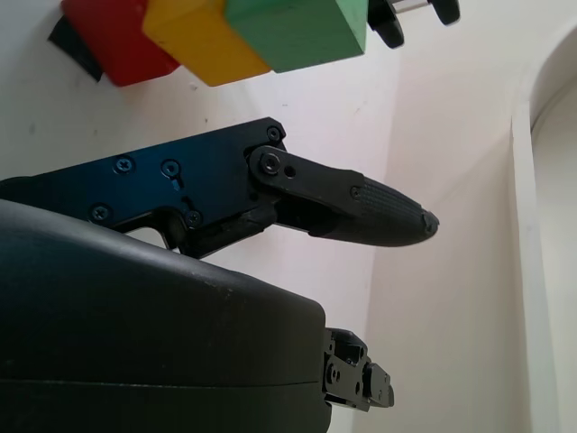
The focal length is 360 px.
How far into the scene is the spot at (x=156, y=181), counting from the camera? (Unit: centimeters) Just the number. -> 8.1
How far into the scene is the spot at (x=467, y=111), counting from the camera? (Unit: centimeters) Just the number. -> 70.2
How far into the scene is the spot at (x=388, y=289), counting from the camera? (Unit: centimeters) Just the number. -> 65.7
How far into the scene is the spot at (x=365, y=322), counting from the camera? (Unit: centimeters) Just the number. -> 65.5
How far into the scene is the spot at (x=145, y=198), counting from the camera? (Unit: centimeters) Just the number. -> 7.9
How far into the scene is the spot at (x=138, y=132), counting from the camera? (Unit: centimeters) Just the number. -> 23.1
